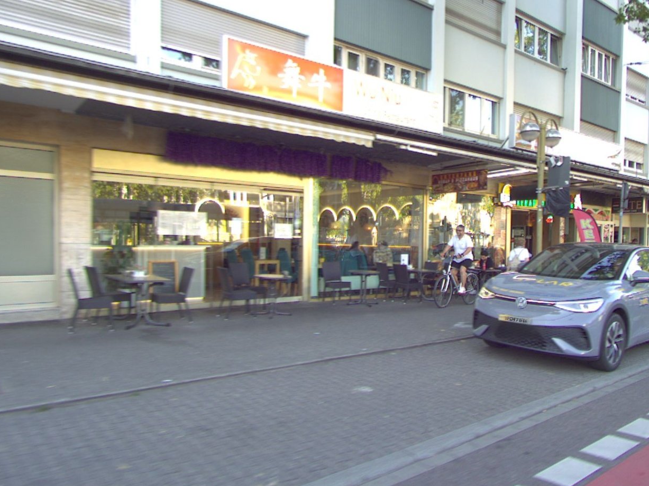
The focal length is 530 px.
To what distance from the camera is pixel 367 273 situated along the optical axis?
1116 cm

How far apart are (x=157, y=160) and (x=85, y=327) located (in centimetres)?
315

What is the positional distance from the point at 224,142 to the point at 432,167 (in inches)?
234

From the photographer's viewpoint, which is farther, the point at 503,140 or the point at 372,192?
the point at 372,192

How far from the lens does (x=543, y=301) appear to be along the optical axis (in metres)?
6.37

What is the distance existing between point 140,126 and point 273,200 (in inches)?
353

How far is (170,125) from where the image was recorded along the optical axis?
952cm

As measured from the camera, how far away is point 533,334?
645 centimetres

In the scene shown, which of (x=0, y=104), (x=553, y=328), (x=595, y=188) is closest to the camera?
(x=553, y=328)

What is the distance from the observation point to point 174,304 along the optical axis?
9727mm

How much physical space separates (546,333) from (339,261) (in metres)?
6.41

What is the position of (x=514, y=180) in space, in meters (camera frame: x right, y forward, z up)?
(5.90, 15.92, 1.85)

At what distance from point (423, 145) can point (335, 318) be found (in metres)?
3.92

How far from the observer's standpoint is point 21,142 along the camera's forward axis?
850 cm

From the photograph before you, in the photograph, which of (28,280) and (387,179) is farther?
(387,179)

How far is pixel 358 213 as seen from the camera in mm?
16497

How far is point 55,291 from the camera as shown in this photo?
880 cm

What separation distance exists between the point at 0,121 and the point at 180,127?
2.67 meters

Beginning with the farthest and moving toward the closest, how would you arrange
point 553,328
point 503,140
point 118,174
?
point 503,140 → point 118,174 → point 553,328

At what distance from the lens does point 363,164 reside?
12144mm

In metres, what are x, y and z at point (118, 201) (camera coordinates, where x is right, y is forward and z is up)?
(-5.77, 15.34, 1.12)

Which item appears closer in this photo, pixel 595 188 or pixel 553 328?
pixel 553 328

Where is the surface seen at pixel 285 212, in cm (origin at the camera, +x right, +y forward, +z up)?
(-131, 1848, 102)
